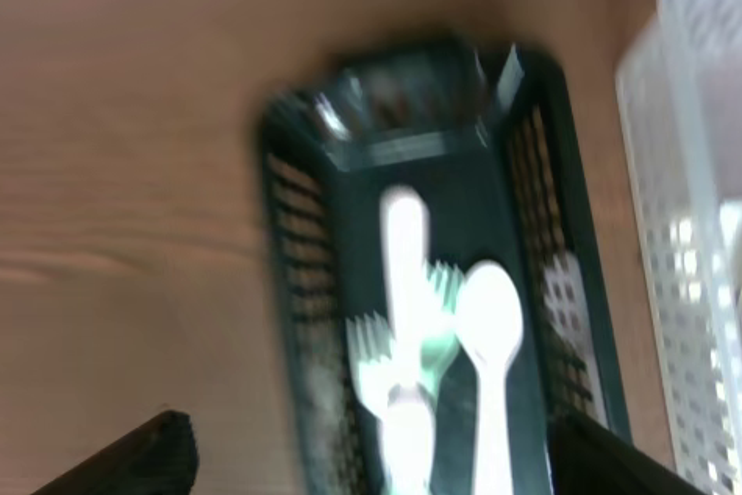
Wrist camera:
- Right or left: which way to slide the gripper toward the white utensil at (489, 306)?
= right
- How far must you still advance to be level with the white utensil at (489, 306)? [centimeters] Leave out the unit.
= 16.2
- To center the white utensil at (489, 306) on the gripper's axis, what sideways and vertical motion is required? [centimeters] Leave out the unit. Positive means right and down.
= [6.6, 7.0]
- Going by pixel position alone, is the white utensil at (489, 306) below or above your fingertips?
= above
